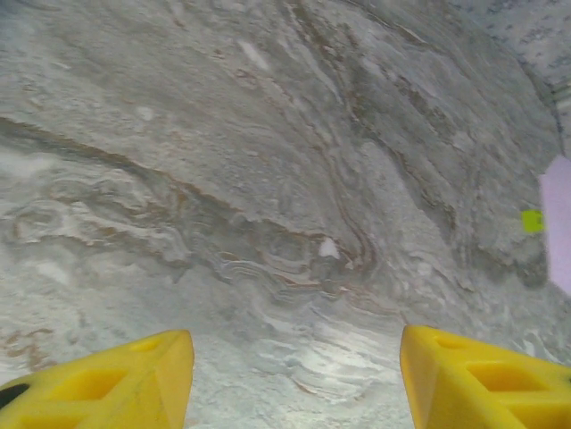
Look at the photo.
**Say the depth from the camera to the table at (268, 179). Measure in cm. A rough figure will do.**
about 29 cm

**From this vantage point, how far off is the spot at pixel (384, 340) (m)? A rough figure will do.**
about 0.32 m

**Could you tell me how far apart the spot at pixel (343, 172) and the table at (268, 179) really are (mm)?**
about 86 mm

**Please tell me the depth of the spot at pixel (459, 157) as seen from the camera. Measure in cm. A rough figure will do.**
about 46 cm

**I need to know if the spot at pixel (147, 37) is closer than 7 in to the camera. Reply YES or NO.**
NO

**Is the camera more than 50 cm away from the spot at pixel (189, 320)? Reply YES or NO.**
NO

